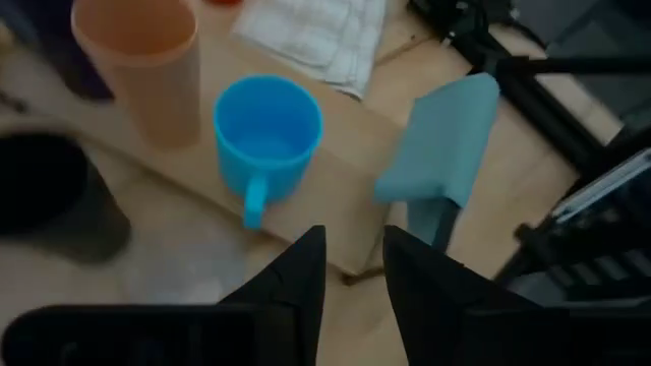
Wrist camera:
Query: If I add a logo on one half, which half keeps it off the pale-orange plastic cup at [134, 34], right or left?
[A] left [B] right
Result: B
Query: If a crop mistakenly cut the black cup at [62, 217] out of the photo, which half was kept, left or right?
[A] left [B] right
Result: B
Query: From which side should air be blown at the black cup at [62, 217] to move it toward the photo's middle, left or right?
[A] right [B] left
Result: B
